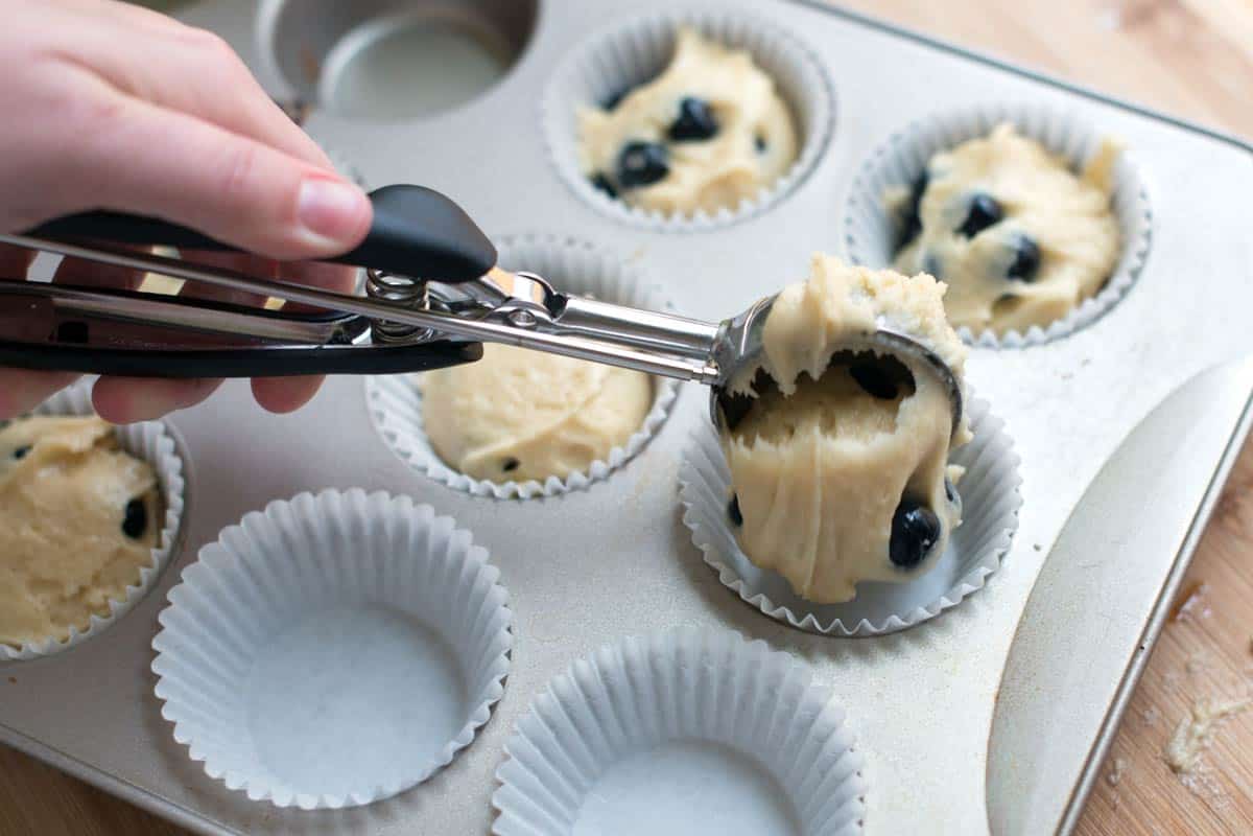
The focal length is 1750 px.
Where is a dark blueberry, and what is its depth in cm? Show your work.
Location: (914, 209)
Edge pixels: (903, 246), (923, 169)
Size in pixels = √((923 - 903)² + (246 - 169)²) = 80 px
True size ≈ 1.7 cm
Distance from the camera = focal length × true size / size in pixels = 1750 × 1.7 / 80 = 37.2 cm
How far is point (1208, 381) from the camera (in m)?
0.339
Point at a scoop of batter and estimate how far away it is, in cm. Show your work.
Location: (845, 436)
Edge pixels: (829, 602), (863, 269)
Size in pixels = √((863 - 829)² + (602 - 269)²) = 335 px
True size ≈ 5.8 cm
Distance from the camera = focal length × true size / size in pixels = 1750 × 5.8 / 335 = 30.3 cm
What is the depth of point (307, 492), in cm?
33.9
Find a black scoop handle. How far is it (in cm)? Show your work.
Location: (386, 245)
Edge pixels: (25, 233), (495, 249)
Size in pixels = √((495 - 25)² + (249 - 233)²) = 470 px
True size ≈ 7.5 cm
Distance from the camera = focal length × true size / size in pixels = 1750 × 7.5 / 470 = 27.9 cm
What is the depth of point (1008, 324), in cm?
36.2
